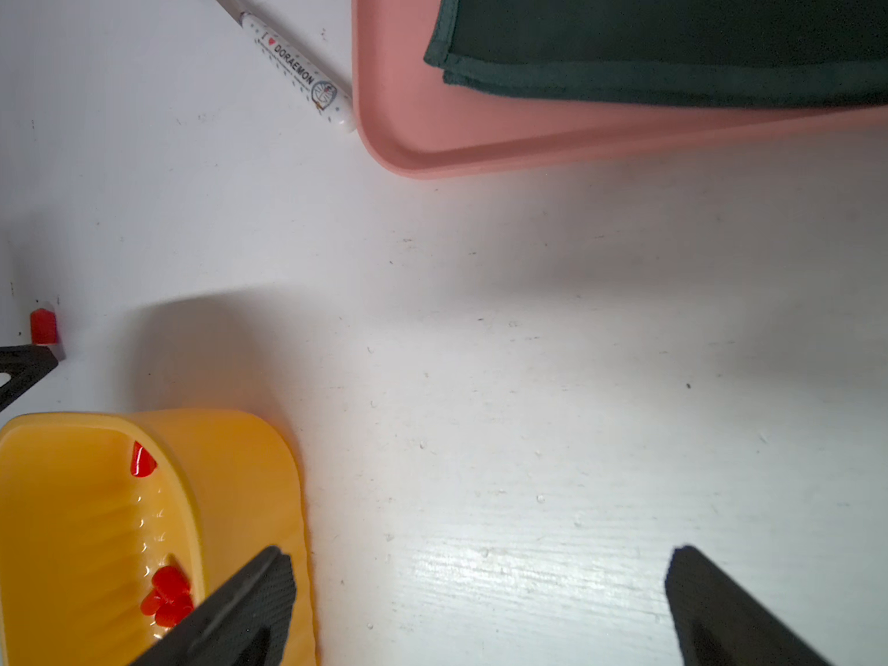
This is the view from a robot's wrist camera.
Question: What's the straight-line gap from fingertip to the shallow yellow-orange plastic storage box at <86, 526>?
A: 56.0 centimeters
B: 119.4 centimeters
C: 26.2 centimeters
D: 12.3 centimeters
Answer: C: 26.2 centimeters

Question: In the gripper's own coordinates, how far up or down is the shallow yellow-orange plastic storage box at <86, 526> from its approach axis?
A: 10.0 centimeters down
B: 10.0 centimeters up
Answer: A: 10.0 centimeters down

